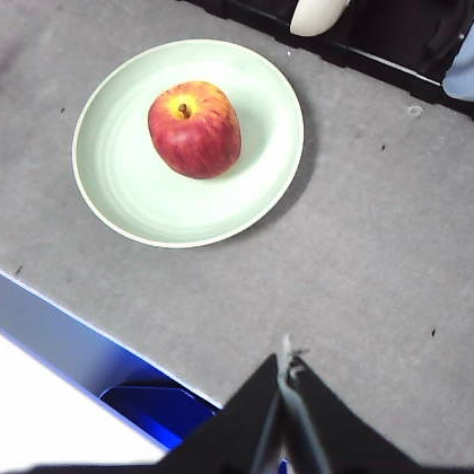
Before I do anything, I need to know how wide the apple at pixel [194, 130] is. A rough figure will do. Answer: About 68 mm.
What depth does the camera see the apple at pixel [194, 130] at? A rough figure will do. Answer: Its depth is about 380 mm.
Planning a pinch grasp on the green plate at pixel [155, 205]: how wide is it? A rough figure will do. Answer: Around 196 mm, I'd say.
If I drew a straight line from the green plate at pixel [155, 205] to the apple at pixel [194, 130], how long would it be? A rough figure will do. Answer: Around 87 mm, point to point.
